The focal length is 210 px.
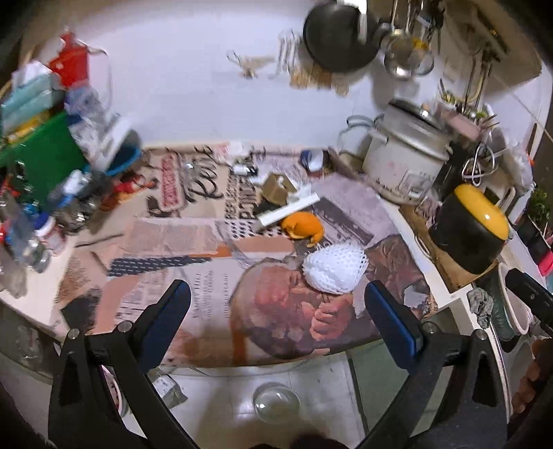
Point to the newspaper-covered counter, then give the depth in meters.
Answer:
(193, 276), 0.323 meters

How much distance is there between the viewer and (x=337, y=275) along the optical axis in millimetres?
311

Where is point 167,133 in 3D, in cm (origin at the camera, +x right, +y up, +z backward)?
(-32.1, 26.6, -53.2)

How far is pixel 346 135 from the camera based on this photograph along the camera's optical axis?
0.639m

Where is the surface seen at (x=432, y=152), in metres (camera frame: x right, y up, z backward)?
(0.402, 0.184, -0.418)

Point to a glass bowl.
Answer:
(276,402)

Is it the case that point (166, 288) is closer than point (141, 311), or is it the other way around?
point (141, 311)

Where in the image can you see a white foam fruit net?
(333,271)

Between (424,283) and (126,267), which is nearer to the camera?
(126,267)

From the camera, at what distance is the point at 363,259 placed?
13.16 inches

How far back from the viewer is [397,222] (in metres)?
0.512

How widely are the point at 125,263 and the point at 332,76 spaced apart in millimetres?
683

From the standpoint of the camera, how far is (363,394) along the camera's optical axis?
69.2 centimetres

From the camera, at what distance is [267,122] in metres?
0.574

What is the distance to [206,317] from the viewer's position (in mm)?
279

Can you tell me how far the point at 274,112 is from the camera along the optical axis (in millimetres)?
555

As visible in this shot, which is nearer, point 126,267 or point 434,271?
point 126,267

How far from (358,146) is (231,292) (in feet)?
2.075

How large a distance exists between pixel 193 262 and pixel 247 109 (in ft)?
1.433

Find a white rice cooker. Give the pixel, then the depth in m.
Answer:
[404,155], 0.464 m

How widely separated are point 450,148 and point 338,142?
1.210 feet
